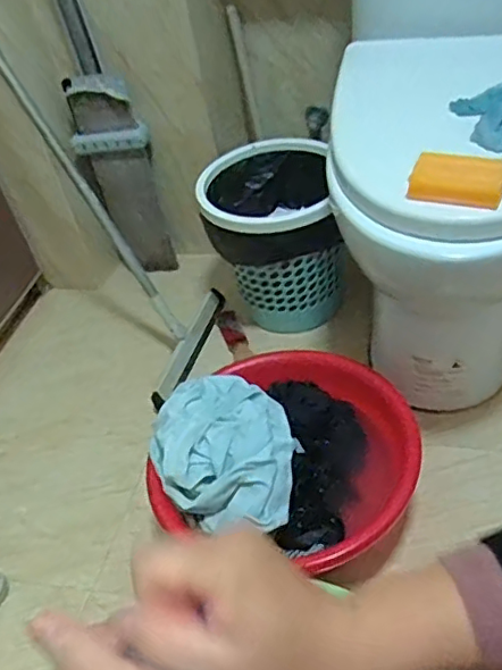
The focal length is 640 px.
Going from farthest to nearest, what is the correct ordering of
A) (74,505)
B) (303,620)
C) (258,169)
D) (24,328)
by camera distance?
(24,328)
(258,169)
(74,505)
(303,620)

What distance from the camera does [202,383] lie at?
894mm

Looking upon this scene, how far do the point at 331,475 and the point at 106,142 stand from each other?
28.63 inches

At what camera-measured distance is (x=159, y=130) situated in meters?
1.20

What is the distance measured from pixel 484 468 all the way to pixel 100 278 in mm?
826

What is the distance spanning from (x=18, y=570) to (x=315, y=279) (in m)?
0.64

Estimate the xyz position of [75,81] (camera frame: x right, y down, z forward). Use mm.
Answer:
(-296, -431, 1156)

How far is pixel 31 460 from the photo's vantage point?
105.9cm

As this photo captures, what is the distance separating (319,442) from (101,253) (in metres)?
0.63

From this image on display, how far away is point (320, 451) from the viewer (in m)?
0.88

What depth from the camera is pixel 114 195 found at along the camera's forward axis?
1264 mm

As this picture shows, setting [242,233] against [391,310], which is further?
[242,233]

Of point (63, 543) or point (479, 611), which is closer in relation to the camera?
point (479, 611)

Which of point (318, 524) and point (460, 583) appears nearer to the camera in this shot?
point (460, 583)

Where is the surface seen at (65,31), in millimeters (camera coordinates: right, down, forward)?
(-301, -497, 1117)

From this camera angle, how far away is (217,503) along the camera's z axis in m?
0.79

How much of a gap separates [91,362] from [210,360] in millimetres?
226

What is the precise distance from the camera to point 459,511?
896 millimetres

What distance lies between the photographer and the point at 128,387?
1.14 metres

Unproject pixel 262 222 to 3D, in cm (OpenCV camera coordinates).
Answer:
(2.2, -17.4, 101.5)

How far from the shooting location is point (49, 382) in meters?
1.19

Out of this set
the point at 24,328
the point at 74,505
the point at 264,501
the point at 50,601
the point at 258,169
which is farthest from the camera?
the point at 24,328

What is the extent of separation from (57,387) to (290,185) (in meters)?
0.56
